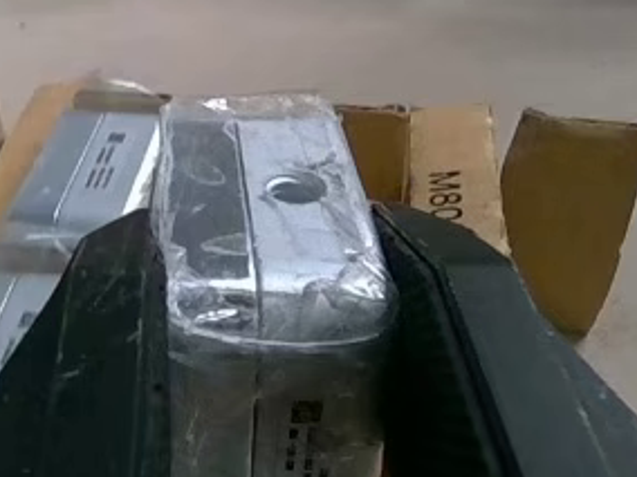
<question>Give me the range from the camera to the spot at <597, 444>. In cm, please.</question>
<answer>6.7</answer>
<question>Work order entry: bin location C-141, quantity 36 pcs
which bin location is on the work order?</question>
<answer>C-141</answer>
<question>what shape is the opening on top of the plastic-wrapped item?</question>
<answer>Round hole</answer>
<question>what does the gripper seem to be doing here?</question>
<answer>It seems to be picking a plastic-wrapped grey part from, or placing it into, a cardboard box.</answer>
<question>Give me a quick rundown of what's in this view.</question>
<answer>Two dark gripper fingers are on either side of a silver-grey block wrapped in clear plastic. Behind it are open cardboard flaps, one with printed lettering, and more grey packaged items sit to the left. The background is a plain pale surface.</answer>
